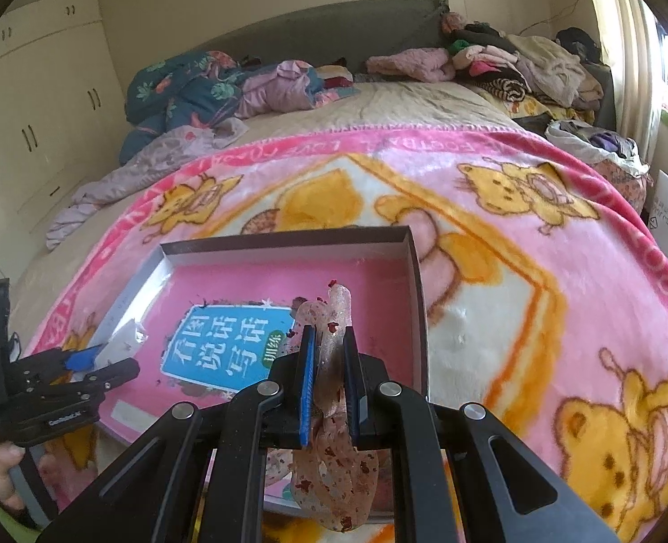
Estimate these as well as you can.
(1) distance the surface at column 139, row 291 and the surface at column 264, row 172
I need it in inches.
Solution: It's about 12.3 inches.
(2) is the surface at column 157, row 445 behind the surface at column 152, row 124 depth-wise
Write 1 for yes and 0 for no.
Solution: 0
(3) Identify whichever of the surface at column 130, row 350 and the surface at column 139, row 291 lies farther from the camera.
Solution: The surface at column 139, row 291, I'd say.
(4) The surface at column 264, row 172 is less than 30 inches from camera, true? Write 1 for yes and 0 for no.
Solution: 1
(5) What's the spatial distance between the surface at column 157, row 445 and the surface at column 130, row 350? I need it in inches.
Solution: approx 7.9 inches
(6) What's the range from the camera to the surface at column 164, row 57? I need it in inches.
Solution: I'd estimate 59.1 inches.
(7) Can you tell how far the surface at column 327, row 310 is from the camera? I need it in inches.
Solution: 4.8 inches, roughly.
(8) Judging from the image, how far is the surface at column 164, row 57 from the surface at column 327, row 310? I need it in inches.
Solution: 107.8 inches
